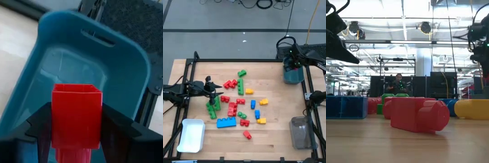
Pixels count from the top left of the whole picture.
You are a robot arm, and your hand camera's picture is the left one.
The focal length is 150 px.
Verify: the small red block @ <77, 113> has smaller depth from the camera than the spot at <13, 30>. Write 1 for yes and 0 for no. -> 1
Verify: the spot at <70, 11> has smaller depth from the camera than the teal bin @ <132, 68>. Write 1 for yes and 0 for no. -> 1
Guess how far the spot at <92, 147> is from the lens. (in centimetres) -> 9.3 cm.
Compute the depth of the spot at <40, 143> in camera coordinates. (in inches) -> 2.5 in.
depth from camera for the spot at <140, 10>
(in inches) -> 25.5 in.
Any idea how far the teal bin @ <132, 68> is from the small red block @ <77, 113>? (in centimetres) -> 14.0 cm.
